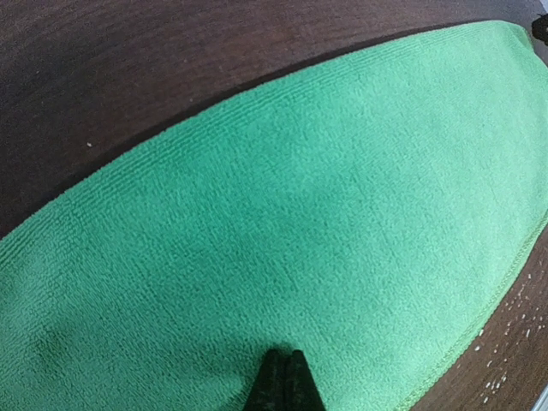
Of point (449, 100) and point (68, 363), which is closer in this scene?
point (68, 363)

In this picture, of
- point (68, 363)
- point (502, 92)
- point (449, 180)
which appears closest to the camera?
point (68, 363)

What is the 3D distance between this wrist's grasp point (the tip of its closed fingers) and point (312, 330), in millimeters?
16

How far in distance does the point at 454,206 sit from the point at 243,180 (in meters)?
0.097

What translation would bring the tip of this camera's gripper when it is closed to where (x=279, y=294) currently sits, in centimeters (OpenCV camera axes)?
(-0.2, -2.6, 0.0)

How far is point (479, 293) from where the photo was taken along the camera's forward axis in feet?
0.401

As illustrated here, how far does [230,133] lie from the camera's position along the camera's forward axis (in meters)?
0.093

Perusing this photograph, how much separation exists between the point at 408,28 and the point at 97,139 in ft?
0.538

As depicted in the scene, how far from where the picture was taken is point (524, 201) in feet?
0.460

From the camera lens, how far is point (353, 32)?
0.117 m

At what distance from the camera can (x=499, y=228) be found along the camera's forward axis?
0.424 ft

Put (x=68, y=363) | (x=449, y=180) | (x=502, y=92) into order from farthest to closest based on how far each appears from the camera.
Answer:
1. (x=502, y=92)
2. (x=449, y=180)
3. (x=68, y=363)

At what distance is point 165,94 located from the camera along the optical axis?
0.302 ft

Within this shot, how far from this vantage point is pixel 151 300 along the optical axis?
83 millimetres

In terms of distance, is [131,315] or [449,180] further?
[449,180]

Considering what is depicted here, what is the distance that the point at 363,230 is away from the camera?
0.103 meters

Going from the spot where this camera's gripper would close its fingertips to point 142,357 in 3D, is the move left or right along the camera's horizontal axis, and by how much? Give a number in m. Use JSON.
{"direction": "left", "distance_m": 0.047}

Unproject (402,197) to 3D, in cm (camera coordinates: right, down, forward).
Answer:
(4.9, -0.7, 11.0)

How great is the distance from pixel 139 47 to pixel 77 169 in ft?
0.171

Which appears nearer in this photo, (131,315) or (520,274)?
(131,315)

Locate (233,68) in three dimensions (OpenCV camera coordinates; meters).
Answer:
(-0.018, -0.056, 0.100)

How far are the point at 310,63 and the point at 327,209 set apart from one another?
62 millimetres

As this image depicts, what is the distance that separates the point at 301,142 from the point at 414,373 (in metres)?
0.112

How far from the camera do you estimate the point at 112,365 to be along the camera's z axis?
78 mm

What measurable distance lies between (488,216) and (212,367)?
148mm

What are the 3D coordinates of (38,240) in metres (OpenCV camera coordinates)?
(-0.082, 0.009, 0.073)

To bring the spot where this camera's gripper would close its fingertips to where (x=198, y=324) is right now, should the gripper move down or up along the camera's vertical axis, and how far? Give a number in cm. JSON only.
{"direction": "up", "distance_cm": 1.7}
